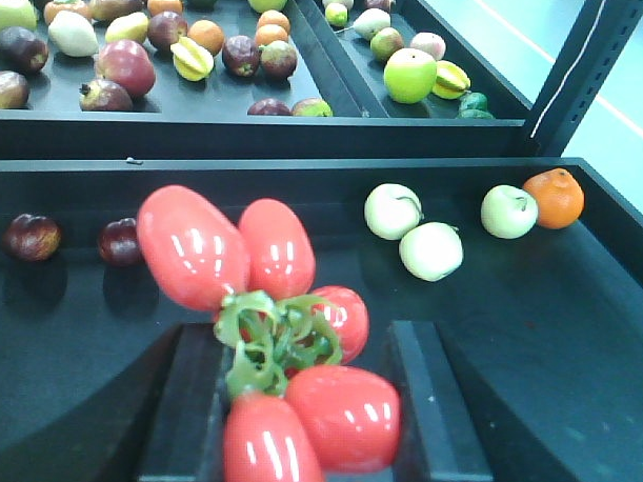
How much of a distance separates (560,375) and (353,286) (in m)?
0.28

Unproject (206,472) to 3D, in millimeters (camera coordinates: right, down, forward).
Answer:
(-17, 35, 80)

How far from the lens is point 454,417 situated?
9.0cm

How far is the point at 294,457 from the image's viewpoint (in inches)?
3.55

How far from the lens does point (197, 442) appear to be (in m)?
0.08

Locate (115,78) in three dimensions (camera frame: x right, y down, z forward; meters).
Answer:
(-0.351, -0.277, 0.872)

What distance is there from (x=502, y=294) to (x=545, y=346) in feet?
0.30

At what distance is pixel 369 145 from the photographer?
920 mm

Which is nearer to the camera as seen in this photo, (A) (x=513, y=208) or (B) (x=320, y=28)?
(A) (x=513, y=208)

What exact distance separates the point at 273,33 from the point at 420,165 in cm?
49.4

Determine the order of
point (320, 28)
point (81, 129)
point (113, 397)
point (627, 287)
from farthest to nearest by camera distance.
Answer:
1. point (320, 28)
2. point (627, 287)
3. point (81, 129)
4. point (113, 397)

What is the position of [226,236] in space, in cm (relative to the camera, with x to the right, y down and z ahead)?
(-2.1, -0.1, 11.4)

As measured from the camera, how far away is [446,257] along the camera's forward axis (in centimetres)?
70.0

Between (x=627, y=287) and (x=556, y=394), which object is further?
(x=627, y=287)

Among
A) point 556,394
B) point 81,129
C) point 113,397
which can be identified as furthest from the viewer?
point 81,129

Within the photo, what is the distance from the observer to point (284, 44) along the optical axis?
105.9 centimetres

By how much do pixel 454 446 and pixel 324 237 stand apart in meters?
0.69

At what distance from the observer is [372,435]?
0.318 feet

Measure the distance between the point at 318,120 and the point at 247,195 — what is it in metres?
0.19

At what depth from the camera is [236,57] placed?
1036 mm

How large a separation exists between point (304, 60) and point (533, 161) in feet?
1.84

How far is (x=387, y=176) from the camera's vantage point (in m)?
0.83

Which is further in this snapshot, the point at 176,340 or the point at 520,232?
the point at 520,232
